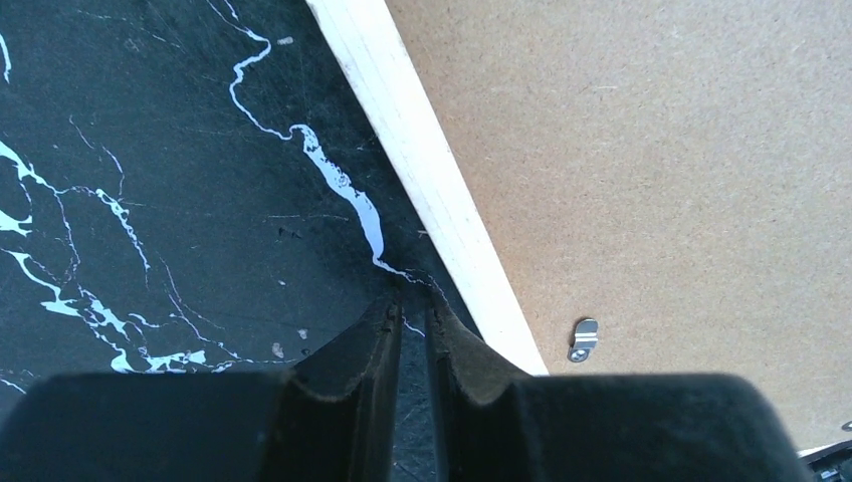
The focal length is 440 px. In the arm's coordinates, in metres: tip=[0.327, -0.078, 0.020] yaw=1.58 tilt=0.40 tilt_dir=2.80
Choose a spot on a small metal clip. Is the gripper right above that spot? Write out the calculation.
Small metal clip: pixel (587, 326)
Where the gripper would land: (410, 293)
Offset right in the picture ≈ 0.062 m
Offset up in the picture ≈ -0.013 m
Picture right, in the arm's axes = (cos(yaw), sin(yaw)) = (cos(1.58), sin(1.58)) = (-0.009, 1.000)
Picture up, in the arm's axes = (-sin(yaw), cos(yaw)) = (-1.000, -0.009)
Move = offset right × picture right + offset up × picture up = 0.062 × (-0.009, 1.000) + (-0.013) × (-1.000, -0.009) = (0.012, 0.062) m
New position = tip + move = (0.327, -0.078) + (0.012, 0.062) = (0.339, -0.016) m
Distance to move = √(0.012² + 0.062²) = 0.063 m
Lined up (within 0.02 m)? 0.063 ≥ 0.02, so no
